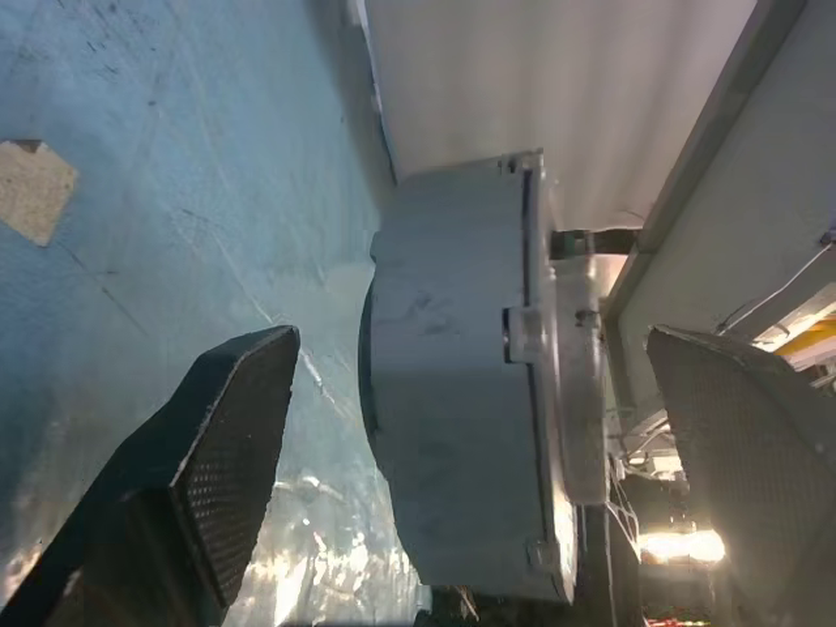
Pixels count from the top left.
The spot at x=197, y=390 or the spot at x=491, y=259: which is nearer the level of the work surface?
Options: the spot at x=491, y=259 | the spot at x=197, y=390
the spot at x=197, y=390
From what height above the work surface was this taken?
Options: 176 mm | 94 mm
94 mm
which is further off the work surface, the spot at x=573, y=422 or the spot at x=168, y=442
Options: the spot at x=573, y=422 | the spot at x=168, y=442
the spot at x=573, y=422
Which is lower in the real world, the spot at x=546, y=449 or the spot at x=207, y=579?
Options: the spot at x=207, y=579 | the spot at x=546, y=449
the spot at x=207, y=579
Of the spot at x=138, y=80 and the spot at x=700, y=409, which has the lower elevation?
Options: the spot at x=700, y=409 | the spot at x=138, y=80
the spot at x=138, y=80
